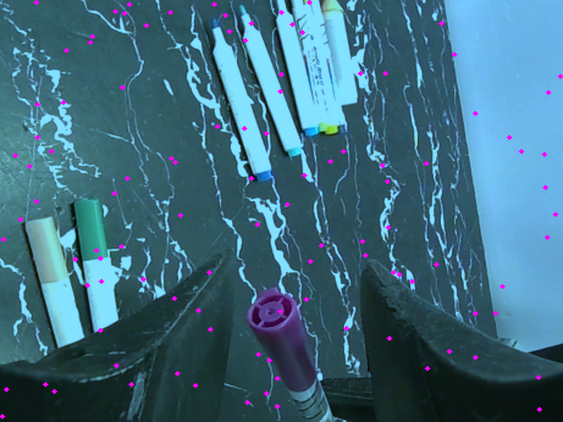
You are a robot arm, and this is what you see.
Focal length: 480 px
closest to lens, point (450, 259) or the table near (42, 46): The table near (42, 46).
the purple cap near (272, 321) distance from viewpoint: 11.2 centimetres.
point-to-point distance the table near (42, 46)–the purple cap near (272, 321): 20.1 centimetres.
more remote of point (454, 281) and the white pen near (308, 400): Point (454, 281).
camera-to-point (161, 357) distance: 7.8 centimetres.
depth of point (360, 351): 42.3 centimetres.
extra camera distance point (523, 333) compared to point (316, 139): 30.2 centimetres.
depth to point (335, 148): 41.3 centimetres.
